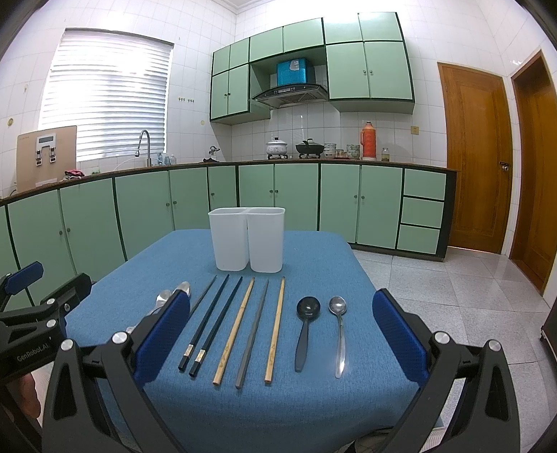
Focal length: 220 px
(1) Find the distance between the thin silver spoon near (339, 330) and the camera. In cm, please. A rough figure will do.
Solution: It's about 27 cm away.
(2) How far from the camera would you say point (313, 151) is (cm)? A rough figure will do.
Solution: Roughly 209 cm.
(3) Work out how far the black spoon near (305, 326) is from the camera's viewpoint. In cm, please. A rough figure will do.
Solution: Somewhere near 27 cm.
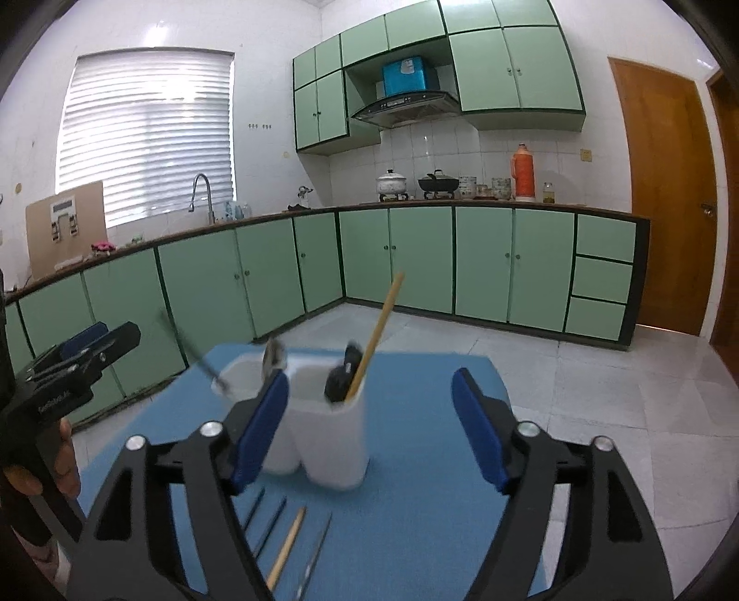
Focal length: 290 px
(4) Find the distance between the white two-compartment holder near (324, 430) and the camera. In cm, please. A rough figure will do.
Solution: It's about 22 cm away.
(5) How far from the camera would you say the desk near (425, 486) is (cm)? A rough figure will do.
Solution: Roughly 25 cm.
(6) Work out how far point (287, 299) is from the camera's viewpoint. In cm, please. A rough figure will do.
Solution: Somewhere near 185 cm.
